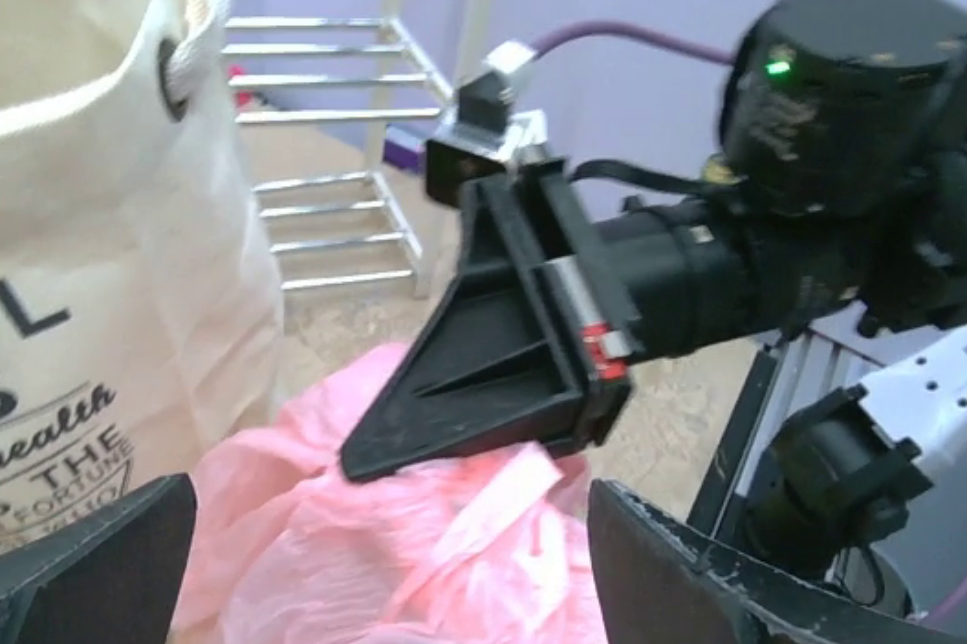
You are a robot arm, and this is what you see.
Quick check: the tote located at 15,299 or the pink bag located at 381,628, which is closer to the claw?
Go with the pink bag.

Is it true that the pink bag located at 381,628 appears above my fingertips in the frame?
No.

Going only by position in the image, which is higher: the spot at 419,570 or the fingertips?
In the image, the fingertips appear higher than the spot at 419,570.

